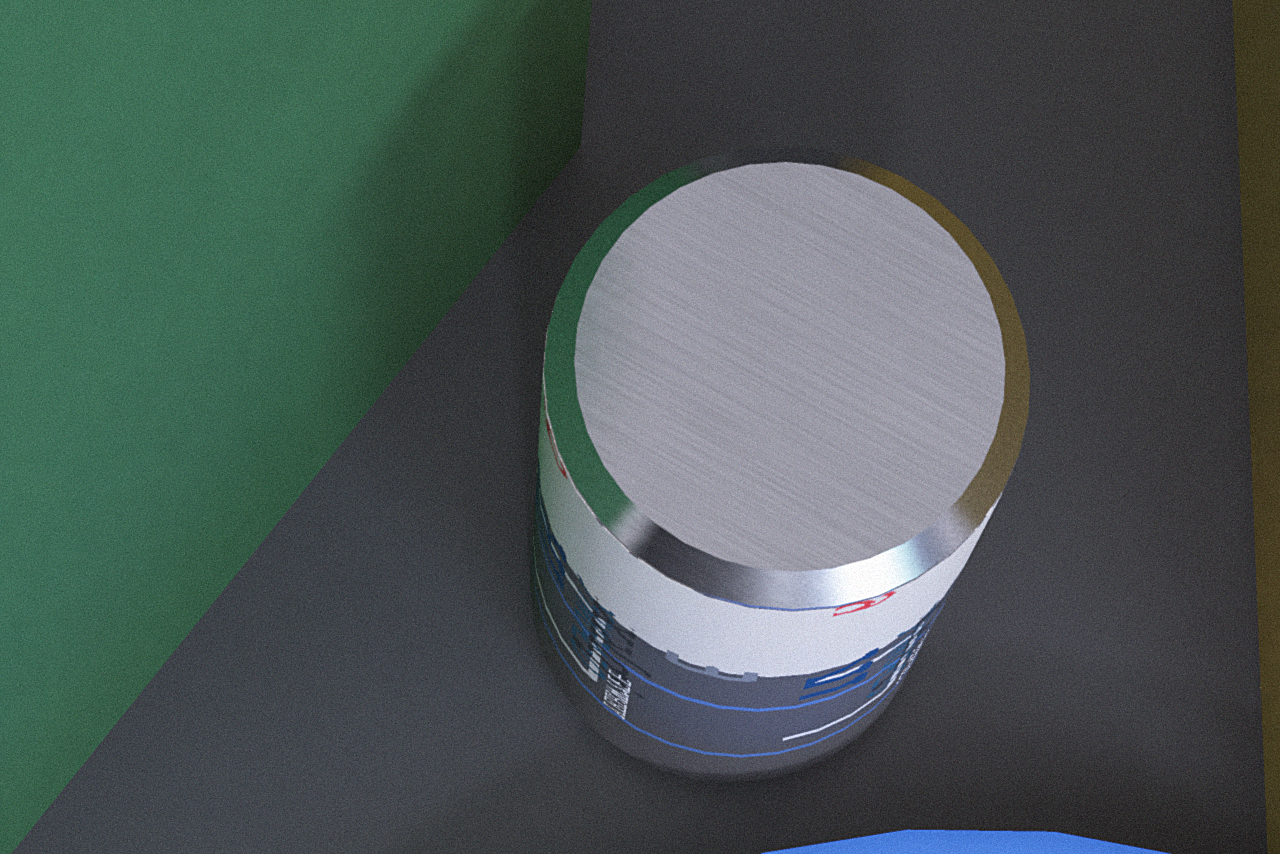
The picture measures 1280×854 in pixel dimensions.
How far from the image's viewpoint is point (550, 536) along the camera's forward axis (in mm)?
490

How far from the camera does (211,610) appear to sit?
0.562 m

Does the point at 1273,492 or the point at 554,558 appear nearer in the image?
the point at 554,558

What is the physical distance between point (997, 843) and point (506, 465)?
10.6 cm

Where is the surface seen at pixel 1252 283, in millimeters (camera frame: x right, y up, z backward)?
(106, 25, -581)

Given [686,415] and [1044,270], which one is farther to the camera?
[1044,270]

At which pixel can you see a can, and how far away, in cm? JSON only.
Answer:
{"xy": [765, 455], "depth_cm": 44.6}

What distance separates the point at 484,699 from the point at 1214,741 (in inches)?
4.82

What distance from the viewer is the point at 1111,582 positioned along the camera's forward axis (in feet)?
1.871

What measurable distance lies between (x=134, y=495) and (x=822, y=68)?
17.3 centimetres

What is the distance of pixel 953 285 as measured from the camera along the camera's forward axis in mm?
455

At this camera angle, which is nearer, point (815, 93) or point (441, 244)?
point (441, 244)

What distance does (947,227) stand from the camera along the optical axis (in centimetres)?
45.8

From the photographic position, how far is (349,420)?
1.857ft

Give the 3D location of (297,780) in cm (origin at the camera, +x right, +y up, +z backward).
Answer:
(-5.6, -5.8, -55.3)

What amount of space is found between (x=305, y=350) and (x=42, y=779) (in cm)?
8.4

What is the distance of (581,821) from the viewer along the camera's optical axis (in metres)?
0.554

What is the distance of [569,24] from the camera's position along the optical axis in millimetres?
529
